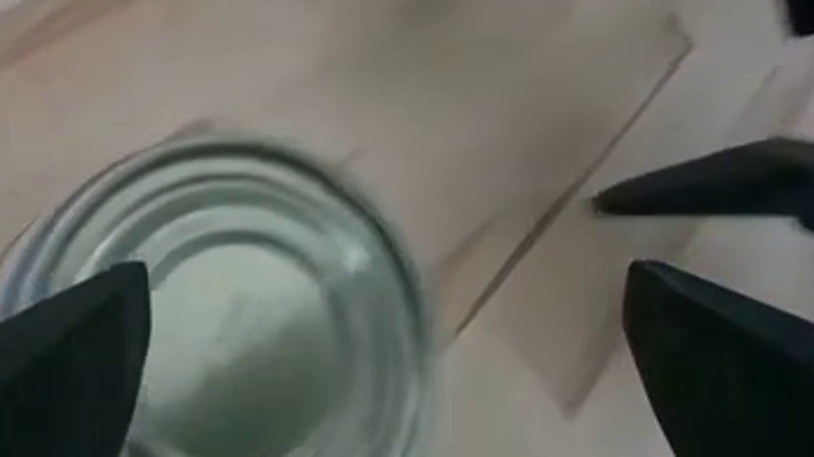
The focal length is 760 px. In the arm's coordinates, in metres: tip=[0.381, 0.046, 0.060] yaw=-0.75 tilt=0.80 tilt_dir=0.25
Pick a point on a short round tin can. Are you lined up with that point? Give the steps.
Short round tin can: at (287, 392)
Where the gripper would land if it went straight down: (290, 311)
Error right in the picture: about 0.000 m
Error up in the picture: about -0.013 m
Picture right, in the arm's axes = (cos(yaw), sin(yaw)) = (cos(-0.75), sin(-0.75)) = (0.732, -0.682)
Picture up, in the arm's axes = (-sin(yaw), cos(yaw)) = (0.682, 0.732)
Move = error right * picture right + error up * picture up = 0.000 * (0.732, -0.682) + (-0.013) * (0.682, 0.732) = (-0.009, -0.010) m
New position = tip + move = (0.381, 0.046) + (-0.009, -0.010) = (0.372, 0.036) m
Distance to move = sqrt((-0.009)^2 + (-0.010)^2) = 0.013 m
Lined up (within 0.02 m)? 0.013 < 0.02, so yes
